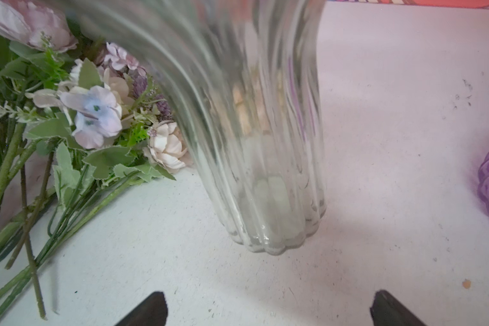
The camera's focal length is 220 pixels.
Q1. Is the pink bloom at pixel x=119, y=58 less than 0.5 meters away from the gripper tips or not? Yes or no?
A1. yes

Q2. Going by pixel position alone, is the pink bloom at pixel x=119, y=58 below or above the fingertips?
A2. above

